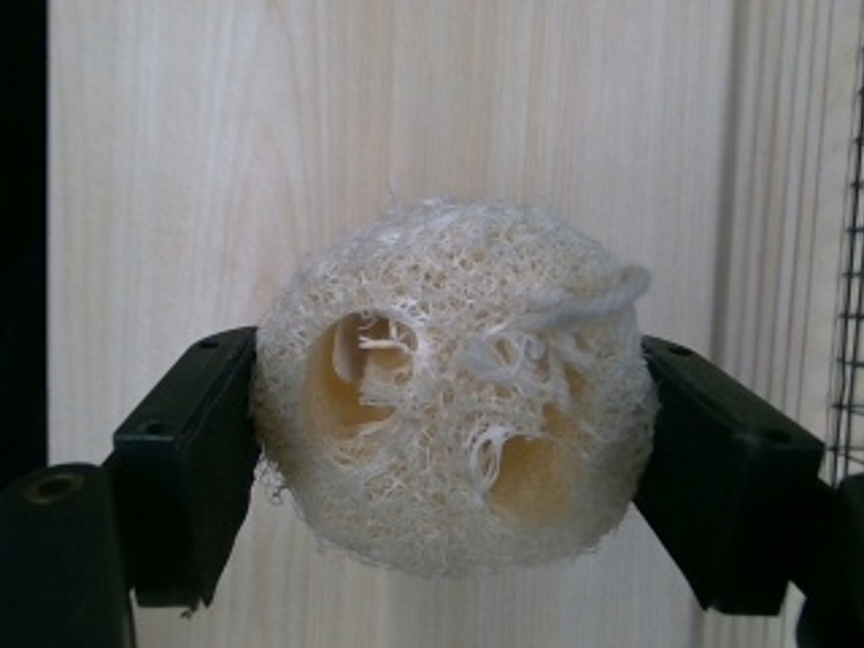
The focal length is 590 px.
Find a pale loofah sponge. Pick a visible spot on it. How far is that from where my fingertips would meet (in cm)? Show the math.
Where the fingertips would meet: at (423, 357), depth ≈ 11.2 cm
Pale loofah sponge: at (454, 398), depth ≈ 7.1 cm
Forward = object depth − fingertip depth = 7.1 − 11.2 = -4.1 cm
Right of the fingertips ≈ 0.1 cm
Down from the fingertips ≈ 0.2 cm
Distance = √(forward² + right² + down²) = √((-4.1)² + 0.1² + 0.2²) = 4.1 cm
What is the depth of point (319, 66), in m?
0.18
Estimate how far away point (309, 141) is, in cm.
17.8
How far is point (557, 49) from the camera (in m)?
0.17
